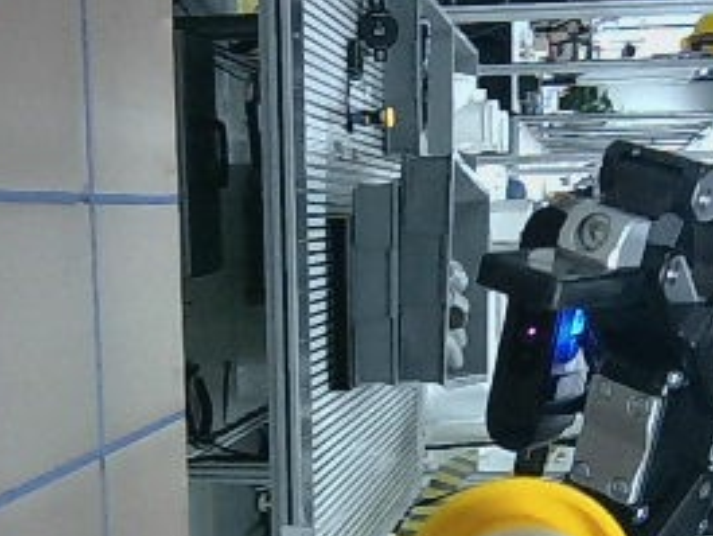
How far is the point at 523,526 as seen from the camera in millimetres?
198

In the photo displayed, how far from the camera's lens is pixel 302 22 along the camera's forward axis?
1.911m

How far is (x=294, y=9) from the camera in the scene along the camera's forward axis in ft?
6.238

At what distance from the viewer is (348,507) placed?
2141 mm

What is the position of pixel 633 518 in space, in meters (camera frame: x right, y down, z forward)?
(0.073, 0.066, 0.323)

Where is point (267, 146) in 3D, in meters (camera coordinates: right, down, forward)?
(-0.131, -0.180, 1.907)

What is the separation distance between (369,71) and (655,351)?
6.808 feet

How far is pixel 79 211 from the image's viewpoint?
3.900ft

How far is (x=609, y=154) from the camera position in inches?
12.19

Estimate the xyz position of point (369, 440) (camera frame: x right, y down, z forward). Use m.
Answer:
(0.025, 0.321, 2.314)

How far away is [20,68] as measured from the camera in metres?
1.079

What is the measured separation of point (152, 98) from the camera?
1.384 meters

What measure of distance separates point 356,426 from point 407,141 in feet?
2.014

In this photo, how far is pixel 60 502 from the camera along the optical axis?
113.3cm
